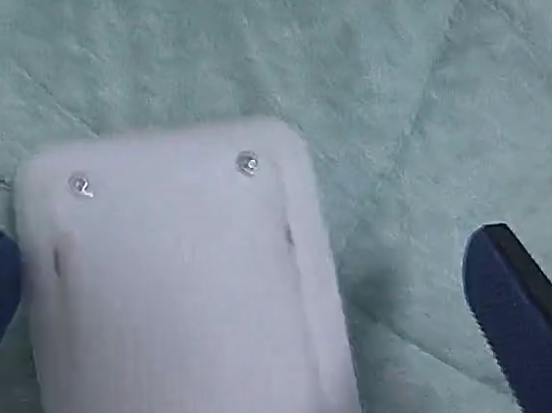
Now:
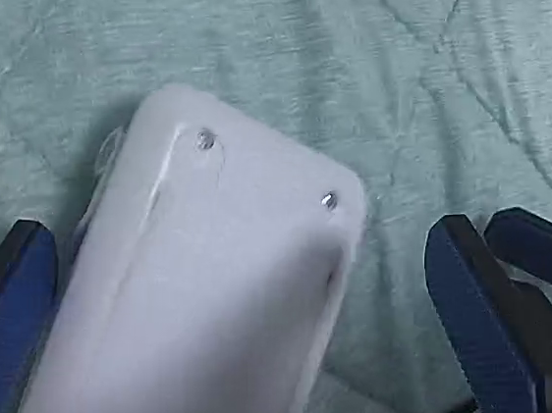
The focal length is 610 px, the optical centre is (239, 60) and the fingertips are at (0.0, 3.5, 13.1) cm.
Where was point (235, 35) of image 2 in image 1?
[536, 178]
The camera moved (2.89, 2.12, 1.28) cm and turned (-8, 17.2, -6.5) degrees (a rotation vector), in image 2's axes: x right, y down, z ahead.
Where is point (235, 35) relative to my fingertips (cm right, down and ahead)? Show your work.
Same point in image 1: (536, 178)
Lens distortion: too large to triangulate
Depth ≈ 14.7 cm
Right of the camera = (x - centre x) × depth / focal length = (235 - 239) × 14.7 / 610 = -0.1 cm
Down from the camera = (y - centre y) × depth / focal length = (35 - 60) × 14.7 / 610 = -0.6 cm
From the fingertips = (right, down, depth) - fingertips = (-0.1, -0.6, 14.7) - (0.0, 3.5, 13.1) = (-0.1, -4.1, 1.6) cm
Is that point where the fingertips would close? no
